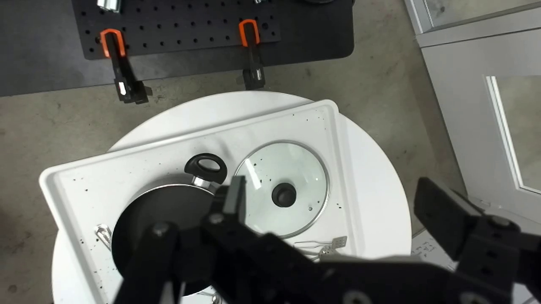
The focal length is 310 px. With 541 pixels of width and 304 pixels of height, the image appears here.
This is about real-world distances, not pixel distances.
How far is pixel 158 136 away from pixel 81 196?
0.703ft

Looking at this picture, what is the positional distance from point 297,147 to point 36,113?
4.024 ft

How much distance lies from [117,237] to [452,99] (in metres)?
1.61

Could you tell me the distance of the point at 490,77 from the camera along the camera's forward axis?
4.336ft

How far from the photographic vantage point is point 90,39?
0.58 meters

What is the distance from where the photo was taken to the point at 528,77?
132.7 cm

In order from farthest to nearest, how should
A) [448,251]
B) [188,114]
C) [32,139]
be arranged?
[32,139] > [188,114] > [448,251]

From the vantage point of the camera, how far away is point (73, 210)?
69.4 cm

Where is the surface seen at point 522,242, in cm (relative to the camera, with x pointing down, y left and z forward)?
(3.2, -9.0, 11.1)

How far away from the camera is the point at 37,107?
1324 millimetres

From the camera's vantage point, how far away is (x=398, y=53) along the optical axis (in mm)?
1560

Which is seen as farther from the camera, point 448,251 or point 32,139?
point 32,139

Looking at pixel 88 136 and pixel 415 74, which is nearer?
pixel 88 136

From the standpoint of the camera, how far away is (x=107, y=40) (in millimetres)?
569

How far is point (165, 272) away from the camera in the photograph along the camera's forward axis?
0.288 ft

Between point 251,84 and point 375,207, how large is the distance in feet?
1.47

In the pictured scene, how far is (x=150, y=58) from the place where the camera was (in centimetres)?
61.7

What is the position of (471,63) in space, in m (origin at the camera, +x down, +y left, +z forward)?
(-0.396, -0.878, 1.360)

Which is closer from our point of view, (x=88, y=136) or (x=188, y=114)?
(x=188, y=114)

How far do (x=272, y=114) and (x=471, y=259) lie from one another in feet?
2.09

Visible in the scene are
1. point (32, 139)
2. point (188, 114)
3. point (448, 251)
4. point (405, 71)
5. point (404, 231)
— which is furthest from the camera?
point (405, 71)

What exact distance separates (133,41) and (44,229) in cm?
125.2

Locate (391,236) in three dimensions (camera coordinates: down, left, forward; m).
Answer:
(0.225, -0.326, 0.839)
